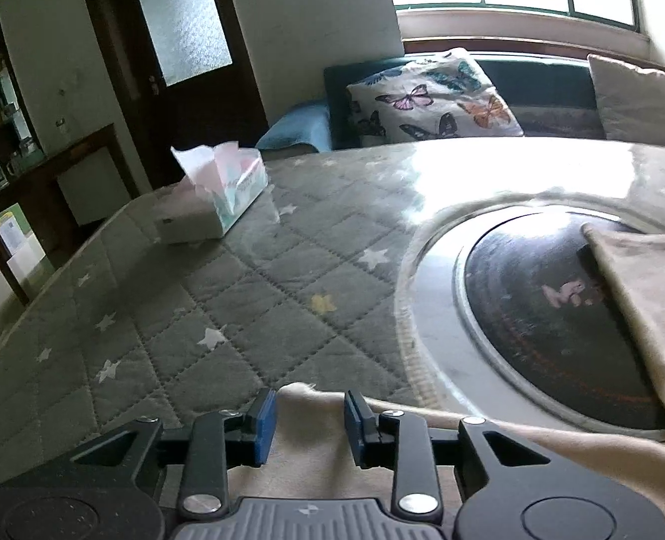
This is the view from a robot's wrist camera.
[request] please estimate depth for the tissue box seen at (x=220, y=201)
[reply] I'd say 13.7 inches.
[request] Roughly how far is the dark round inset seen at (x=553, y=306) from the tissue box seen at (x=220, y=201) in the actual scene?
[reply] Roughly 11.9 inches.
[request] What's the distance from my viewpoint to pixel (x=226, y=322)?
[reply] 10.0 inches or so.
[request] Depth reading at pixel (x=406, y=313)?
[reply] Maybe 9.2 inches.
